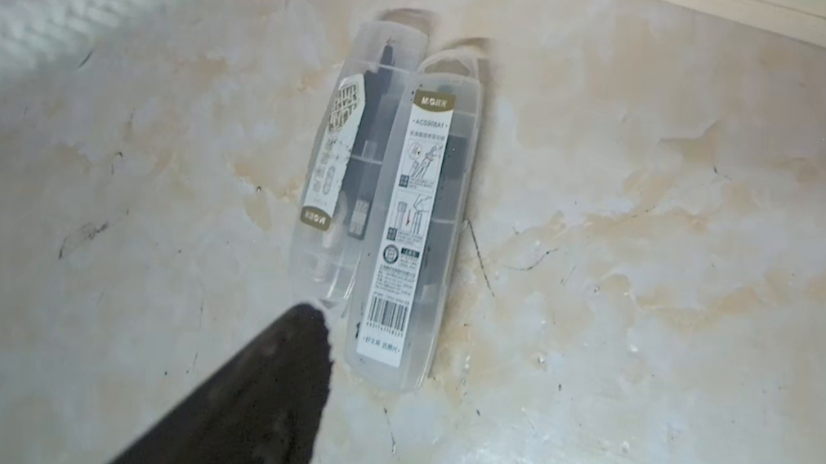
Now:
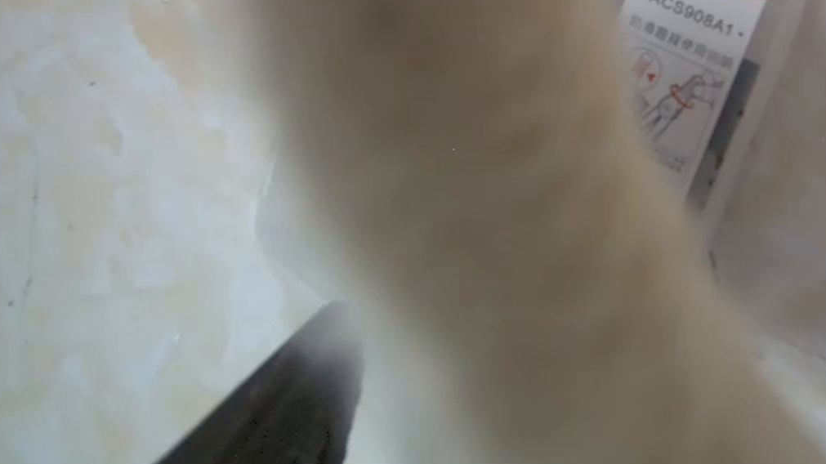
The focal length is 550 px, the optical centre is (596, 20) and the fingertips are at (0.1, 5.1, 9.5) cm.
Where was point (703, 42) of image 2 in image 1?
[431, 133]
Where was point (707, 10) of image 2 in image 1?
[433, 120]
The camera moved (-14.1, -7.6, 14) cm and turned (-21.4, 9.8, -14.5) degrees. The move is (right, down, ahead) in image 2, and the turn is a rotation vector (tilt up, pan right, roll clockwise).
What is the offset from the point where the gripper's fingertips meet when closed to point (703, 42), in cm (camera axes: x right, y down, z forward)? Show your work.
Match in image 1: (431, 133)
Lens distortion: small
Without the rotation = (431, 133) rotated by (21.4, -9.8, 14.5) degrees = (322, -134)
Parallax in x = 322 - 703 = -381 px
Pixels from centre = 322 - 596 = -274 px
Depth = (focal length · move right - pixels from centre · move ahead) / parallax = (550 · (-14.1) - (-274) · 14) / (-381) = (-7755 - (-3836)) / (-381) = -3919 / (-381) = 10.3 cm
Right of the camera = (x - centre x) · depth / focal length = (703 - 596) · 10.3 / 550 = 2.0 cm
Down from the camera = (y - centre y) · depth / focal length = (42 - 20) · 10.3 / 550 = 0.4 cm
Offset = (right, down, depth) - fingertips = (2.0, 0.4, 10.3) - (0.1, 5.1, 9.5) = (1.9, -4.7, 0.8) cm
Between the fingers? no
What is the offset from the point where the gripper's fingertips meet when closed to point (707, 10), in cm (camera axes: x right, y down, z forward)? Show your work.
Match in image 1: (433, 120)
Lens distortion: small
Without the rotation = (433, 120) rotated by (21.4, -9.8, 14.5) degrees = (325, -148)
Parallax in x = 325 - 707 = -382 px
Pixels from centre = 325 - 596 = -271 px
Depth = (focal length · move right - pixels from centre · move ahead) / parallax = (550 · (-14.1) - (-271) · 14) / (-382) = (-7755 - (-3794)) / (-382) = -3961 / (-382) = 10.4 cm
Right of the camera = (x - centre x) · depth / focal length = (707 - 596) · 10.4 / 550 = 2.1 cm
Down from the camera = (y - centre y) · depth / focal length = (10 - 20) · 10.4 / 550 = -0.2 cm
Offset = (right, down, depth) - fingertips = (2.1, -0.2, 10.4) - (0.1, 5.1, 9.5) = (2.0, -5.3, 0.9) cm
Between the fingers? no
